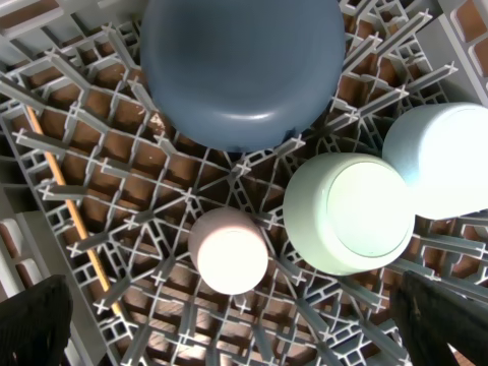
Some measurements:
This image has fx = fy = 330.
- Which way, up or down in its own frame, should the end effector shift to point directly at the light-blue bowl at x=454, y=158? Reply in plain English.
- For pointing at the light-blue bowl at x=454, y=158, the required vertical shift in the end effector's frame is down.
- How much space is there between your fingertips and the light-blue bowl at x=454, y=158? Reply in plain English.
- The separation between the fingertips and the light-blue bowl at x=454, y=158 measures 0.290 m.
